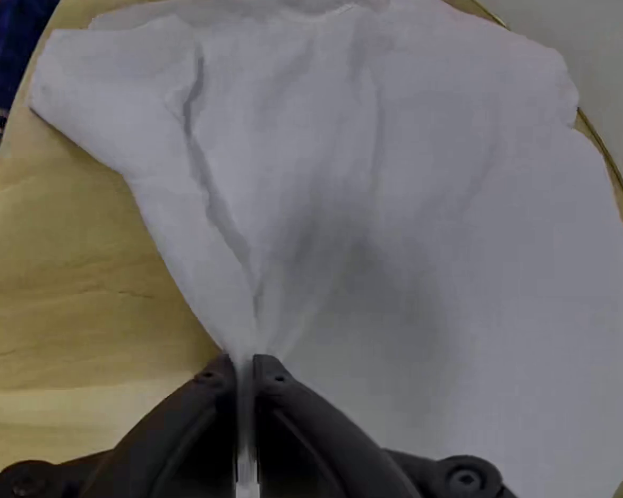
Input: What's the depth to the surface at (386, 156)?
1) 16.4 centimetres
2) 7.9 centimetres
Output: 1
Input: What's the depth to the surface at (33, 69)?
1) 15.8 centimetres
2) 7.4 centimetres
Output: 1
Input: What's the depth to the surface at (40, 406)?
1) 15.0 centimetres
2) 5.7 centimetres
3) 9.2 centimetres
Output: 3
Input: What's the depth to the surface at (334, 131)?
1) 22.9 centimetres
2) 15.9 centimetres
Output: 2
